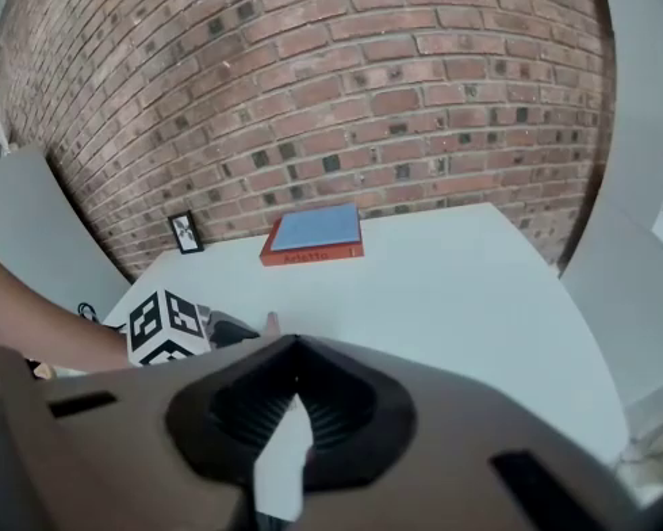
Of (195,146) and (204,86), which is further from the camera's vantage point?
(195,146)

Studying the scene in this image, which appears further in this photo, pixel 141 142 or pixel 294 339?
pixel 141 142

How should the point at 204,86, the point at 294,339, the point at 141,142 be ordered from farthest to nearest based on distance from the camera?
1. the point at 141,142
2. the point at 204,86
3. the point at 294,339

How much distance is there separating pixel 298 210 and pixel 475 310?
486 mm

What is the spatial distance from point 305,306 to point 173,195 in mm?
573

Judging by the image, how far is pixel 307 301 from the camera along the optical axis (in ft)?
1.333

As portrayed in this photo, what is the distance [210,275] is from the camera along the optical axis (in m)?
0.530

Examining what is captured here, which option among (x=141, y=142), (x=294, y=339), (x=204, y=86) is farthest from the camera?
(x=141, y=142)

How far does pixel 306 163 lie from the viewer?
1.565 ft

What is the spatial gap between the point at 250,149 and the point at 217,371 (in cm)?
53.2

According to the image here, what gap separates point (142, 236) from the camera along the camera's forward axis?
657 mm

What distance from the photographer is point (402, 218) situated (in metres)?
0.536

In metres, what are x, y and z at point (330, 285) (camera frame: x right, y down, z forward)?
(-0.001, 0.041, 0.426)

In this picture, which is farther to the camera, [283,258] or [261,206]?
[261,206]

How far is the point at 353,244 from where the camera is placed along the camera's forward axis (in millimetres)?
445

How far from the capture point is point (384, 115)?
1.296 feet

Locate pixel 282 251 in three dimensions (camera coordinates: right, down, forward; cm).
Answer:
(-11.8, -3.3, 47.8)

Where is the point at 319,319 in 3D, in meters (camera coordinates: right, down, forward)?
(-0.020, 0.098, 0.373)

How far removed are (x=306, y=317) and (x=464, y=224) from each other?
432mm

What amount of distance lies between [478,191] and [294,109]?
550mm

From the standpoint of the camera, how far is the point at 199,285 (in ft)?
1.664

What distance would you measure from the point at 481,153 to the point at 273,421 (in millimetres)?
663

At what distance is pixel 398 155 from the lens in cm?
46.0
